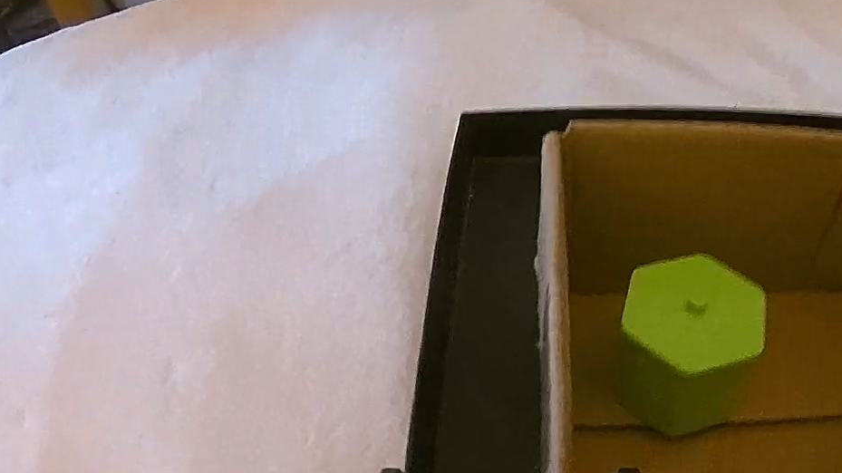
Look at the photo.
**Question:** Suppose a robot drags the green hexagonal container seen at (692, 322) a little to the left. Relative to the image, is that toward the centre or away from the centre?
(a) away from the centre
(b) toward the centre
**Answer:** (b) toward the centre

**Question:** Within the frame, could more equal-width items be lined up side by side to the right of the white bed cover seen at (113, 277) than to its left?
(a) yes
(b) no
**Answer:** (a) yes

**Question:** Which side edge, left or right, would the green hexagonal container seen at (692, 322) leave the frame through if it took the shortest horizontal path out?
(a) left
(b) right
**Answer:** (b) right

